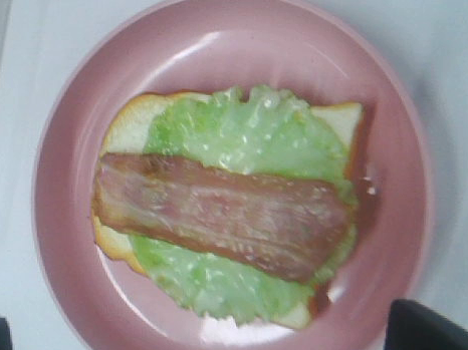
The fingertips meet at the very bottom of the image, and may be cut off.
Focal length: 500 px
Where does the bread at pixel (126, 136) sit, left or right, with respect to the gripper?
Left.
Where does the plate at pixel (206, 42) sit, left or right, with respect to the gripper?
Right.
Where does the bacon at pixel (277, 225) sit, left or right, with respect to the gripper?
Right.
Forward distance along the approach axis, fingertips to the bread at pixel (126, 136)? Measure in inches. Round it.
About 6 inches.
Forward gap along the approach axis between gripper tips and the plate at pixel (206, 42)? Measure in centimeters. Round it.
About 17 centimeters.
